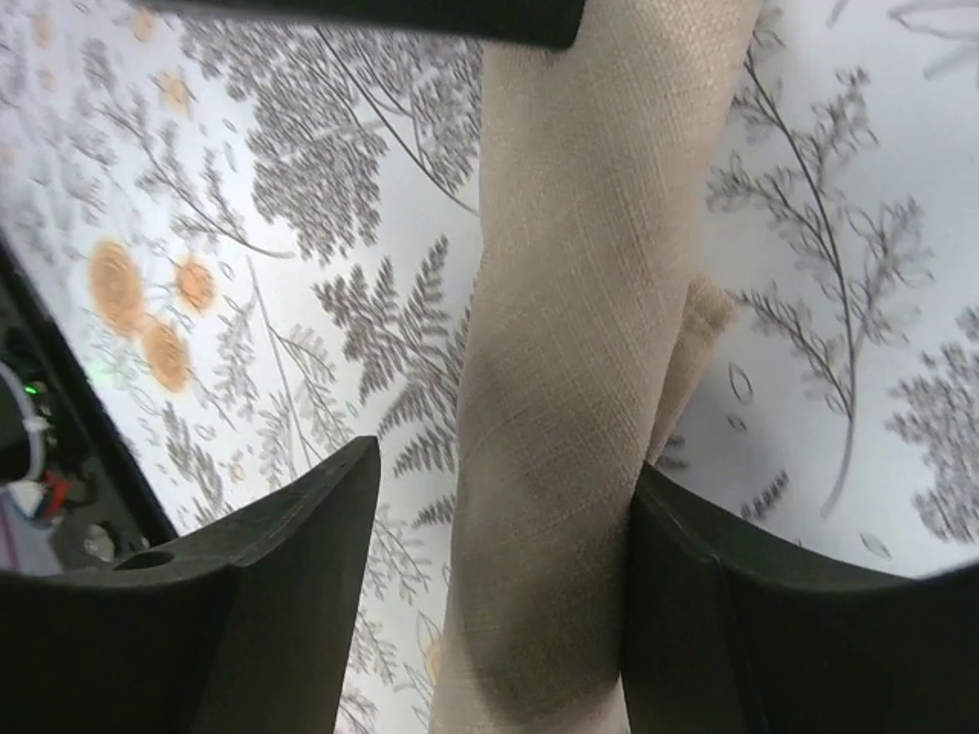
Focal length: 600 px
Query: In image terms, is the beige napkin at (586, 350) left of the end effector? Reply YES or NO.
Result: NO.
